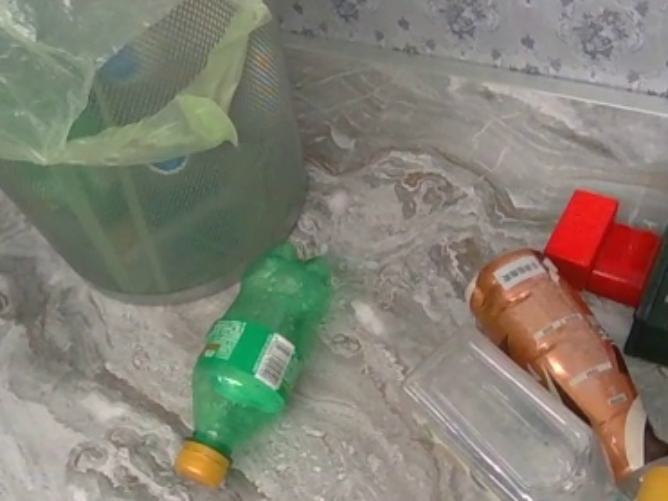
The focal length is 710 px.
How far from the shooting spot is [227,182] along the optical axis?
44.8cm

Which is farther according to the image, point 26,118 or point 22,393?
point 22,393

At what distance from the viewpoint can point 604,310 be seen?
1.534ft

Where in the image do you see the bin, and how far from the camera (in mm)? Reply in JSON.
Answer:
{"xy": [153, 206], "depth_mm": 433}

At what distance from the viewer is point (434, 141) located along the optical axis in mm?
586

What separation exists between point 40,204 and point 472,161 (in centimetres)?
32.6

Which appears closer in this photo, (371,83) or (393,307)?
(393,307)

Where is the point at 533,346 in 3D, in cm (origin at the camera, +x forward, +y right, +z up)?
(40.1, 11.1, -5.3)

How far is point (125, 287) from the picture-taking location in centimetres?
51.1

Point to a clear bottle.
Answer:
(505,422)

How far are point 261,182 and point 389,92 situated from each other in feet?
0.67

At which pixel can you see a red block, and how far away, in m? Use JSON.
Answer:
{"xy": [600, 242], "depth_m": 0.466}

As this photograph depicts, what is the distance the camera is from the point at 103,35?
0.965 feet

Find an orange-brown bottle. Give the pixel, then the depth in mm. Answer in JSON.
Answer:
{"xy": [568, 350], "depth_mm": 394}

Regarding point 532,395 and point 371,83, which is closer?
point 532,395

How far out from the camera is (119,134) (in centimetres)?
35.9

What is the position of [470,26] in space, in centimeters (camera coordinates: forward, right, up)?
(63.2, 12.1, 20.0)

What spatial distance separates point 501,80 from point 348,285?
0.24 m

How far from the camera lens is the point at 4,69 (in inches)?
12.13

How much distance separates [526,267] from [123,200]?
0.24m

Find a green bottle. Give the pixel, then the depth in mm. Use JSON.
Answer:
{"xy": [263, 354], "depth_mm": 422}

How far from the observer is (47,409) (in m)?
0.49
